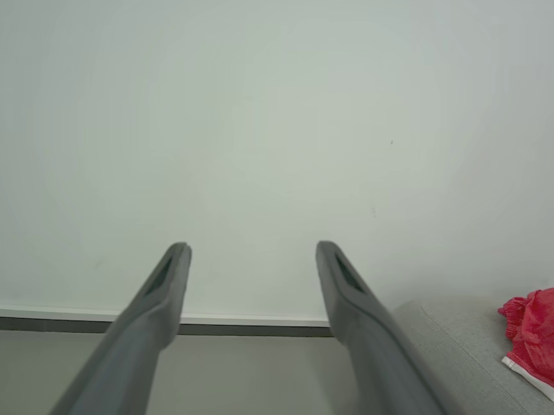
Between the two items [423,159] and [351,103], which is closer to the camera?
[351,103]

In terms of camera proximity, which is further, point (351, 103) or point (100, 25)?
point (351, 103)

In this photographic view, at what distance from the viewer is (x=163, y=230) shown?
2.190ft

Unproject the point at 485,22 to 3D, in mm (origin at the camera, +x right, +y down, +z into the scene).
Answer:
(442, -395, 705)

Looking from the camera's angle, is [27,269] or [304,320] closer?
[27,269]

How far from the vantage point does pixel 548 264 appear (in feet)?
3.754

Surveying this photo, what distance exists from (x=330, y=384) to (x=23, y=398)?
68.8 cm

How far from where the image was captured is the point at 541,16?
2.415ft

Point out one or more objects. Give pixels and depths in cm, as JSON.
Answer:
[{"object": "bright red soft-fabric clothing", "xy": [546, 347], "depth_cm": 48.6}]

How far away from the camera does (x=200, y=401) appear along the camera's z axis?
63.6 cm

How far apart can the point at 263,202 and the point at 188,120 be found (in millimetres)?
242

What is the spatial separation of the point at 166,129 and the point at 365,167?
0.457m

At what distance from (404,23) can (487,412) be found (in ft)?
2.320

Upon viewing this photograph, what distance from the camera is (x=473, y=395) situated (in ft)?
1.609

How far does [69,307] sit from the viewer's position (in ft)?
2.182

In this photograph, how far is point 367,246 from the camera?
0.860 m

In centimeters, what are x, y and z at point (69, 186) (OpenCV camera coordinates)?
(-40.6, -4.3, 57.3)

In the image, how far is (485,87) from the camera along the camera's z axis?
2.531 feet
